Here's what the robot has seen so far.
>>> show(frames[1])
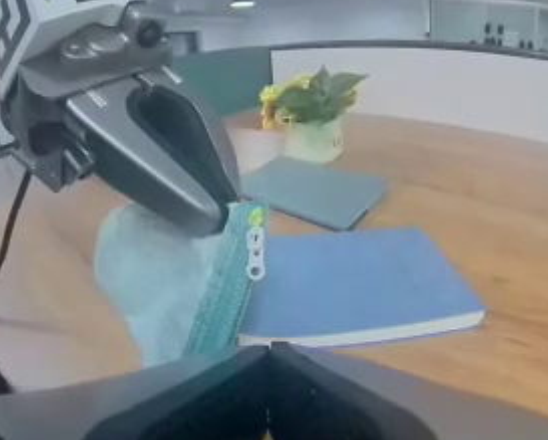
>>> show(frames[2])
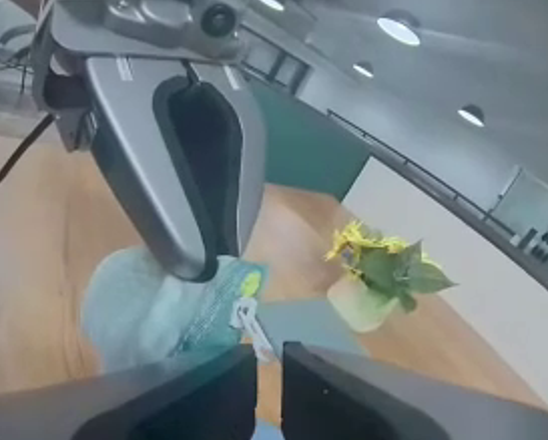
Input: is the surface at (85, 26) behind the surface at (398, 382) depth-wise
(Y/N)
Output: Y
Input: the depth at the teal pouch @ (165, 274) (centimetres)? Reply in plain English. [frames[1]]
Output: The range from the camera to the teal pouch @ (165, 274) is 16.9 cm.
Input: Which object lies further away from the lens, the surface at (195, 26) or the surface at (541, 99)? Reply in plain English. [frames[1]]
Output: Checking the surface at (195, 26) against the surface at (541, 99), the farther from the camera turns out to be the surface at (195, 26).
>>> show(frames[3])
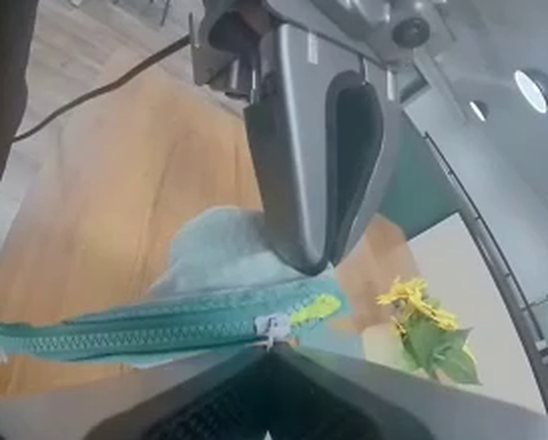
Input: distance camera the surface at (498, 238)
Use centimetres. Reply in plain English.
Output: The camera's distance to the surface at (498, 238) comes out to 478.5 cm.
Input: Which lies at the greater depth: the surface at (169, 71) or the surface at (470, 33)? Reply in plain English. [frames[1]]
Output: From the camera's viewpoint, the farther of the surface at (169, 71) and the surface at (470, 33) is the surface at (470, 33).
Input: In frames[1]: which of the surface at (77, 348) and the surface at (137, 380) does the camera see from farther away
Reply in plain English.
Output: Of the pair the surface at (77, 348) and the surface at (137, 380), the one farther out is the surface at (77, 348).
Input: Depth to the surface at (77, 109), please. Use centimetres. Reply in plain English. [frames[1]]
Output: The distance from the camera to the surface at (77, 109) is 13.1 cm.
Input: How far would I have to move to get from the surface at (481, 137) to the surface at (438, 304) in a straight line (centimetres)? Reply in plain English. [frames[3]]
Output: In the real scene, the surface at (481, 137) and the surface at (438, 304) are separated by 589.0 cm, point to point.
